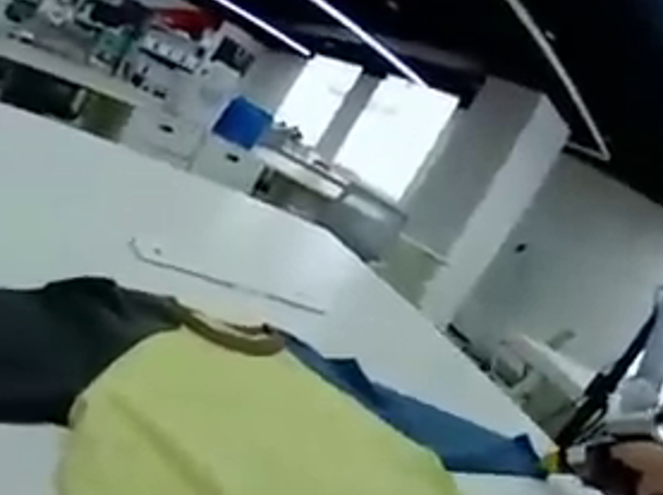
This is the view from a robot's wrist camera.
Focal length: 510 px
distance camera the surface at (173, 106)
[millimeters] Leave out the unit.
2563
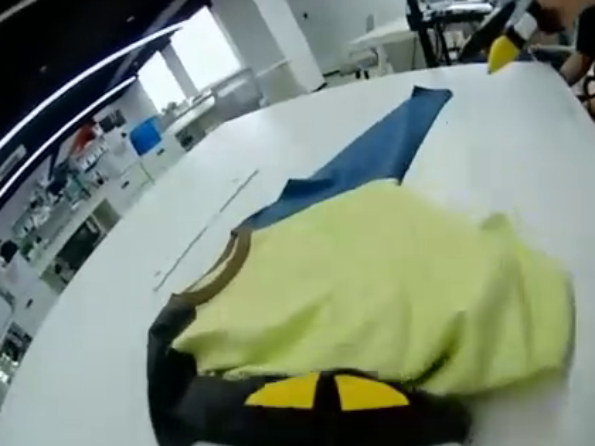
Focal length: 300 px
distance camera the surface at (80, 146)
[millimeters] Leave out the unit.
5222
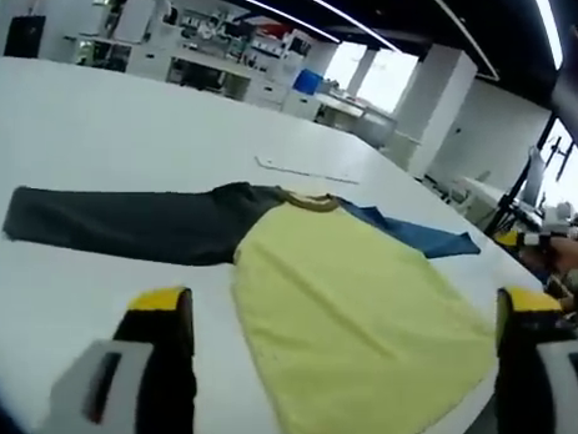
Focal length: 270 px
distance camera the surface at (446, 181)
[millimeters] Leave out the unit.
4597
